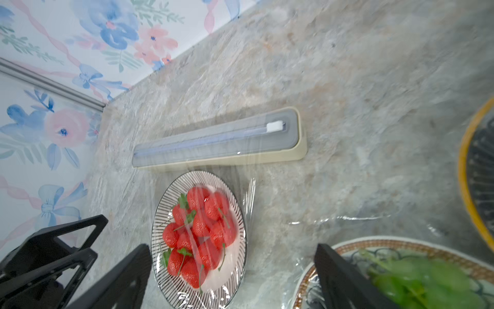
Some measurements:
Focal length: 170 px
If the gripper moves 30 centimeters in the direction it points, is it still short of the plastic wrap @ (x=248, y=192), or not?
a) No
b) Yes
a) No

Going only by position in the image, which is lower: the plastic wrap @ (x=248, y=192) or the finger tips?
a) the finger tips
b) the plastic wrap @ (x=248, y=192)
a) the finger tips

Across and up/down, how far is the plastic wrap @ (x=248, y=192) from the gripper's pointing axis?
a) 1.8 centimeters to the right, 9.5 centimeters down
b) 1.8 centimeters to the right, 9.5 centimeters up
a) 1.8 centimeters to the right, 9.5 centimeters down

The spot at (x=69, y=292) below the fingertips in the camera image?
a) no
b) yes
b) yes

